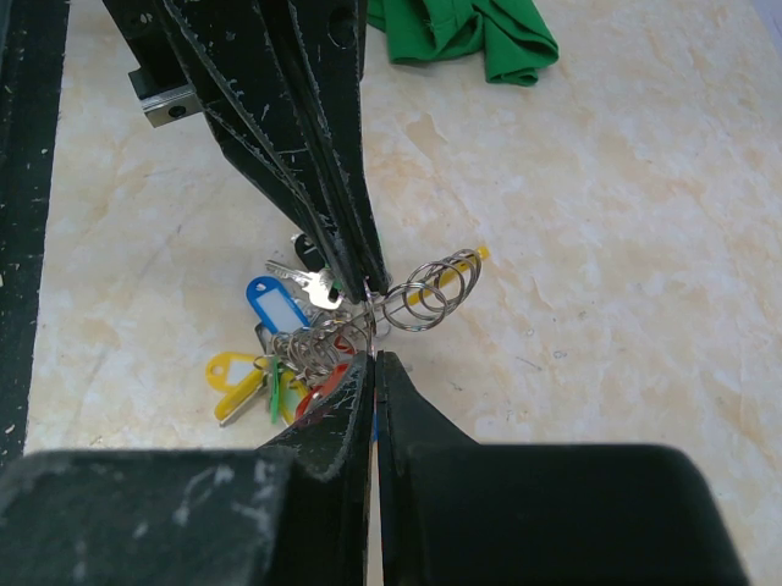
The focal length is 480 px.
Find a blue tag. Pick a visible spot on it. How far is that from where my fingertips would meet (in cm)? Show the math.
Where the fingertips would meet: at (378, 362), depth: about 14.9 cm
Blue tag: at (270, 299), depth: about 28.3 cm
Forward = object depth - fingertip depth = 28.3 - 14.9 = 13.4 cm
Right of the fingertips: about -6.7 cm
Down from the fingertips: about -1.9 cm
Distance = sqrt(forward^2 + right^2 + down^2) = sqrt(13.4^2 + (-6.7)^2 + (-1.9)^2) = 15.1 cm
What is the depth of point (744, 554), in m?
0.311
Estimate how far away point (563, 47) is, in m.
0.446
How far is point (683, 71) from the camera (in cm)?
48.4
